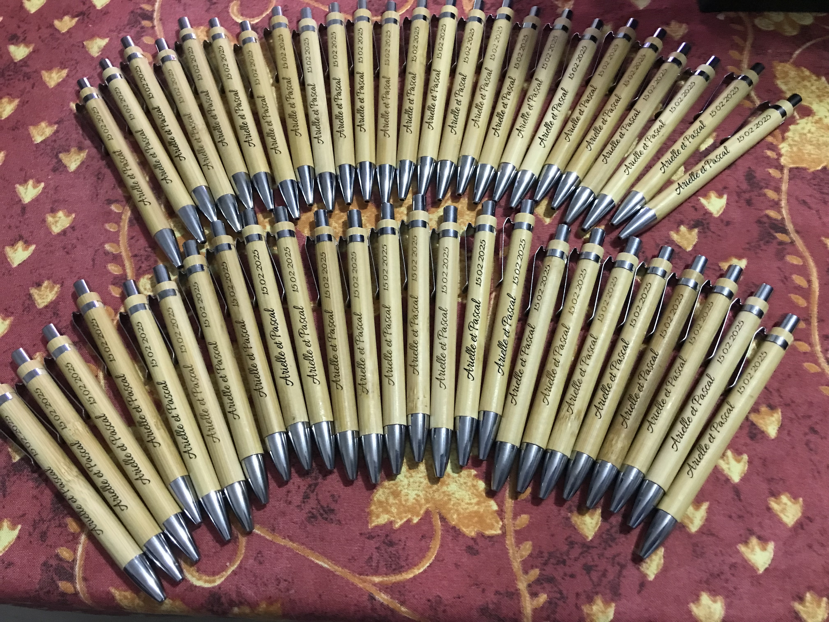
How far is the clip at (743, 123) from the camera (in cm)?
37.1
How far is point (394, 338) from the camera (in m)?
0.325
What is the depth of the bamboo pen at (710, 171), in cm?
36.3
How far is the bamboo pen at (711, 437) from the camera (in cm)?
31.0
